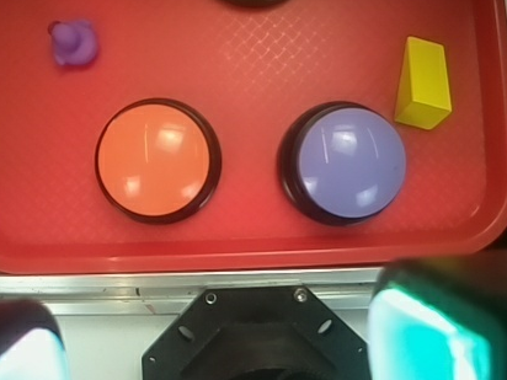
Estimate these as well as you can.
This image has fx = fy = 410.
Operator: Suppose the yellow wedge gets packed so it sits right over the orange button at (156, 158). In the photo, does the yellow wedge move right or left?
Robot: left
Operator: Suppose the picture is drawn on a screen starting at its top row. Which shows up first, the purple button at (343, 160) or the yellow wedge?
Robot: the yellow wedge
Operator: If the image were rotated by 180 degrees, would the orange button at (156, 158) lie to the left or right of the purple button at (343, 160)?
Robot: right
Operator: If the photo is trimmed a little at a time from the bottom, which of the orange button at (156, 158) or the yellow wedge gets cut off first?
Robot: the orange button
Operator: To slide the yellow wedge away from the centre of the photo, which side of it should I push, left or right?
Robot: left
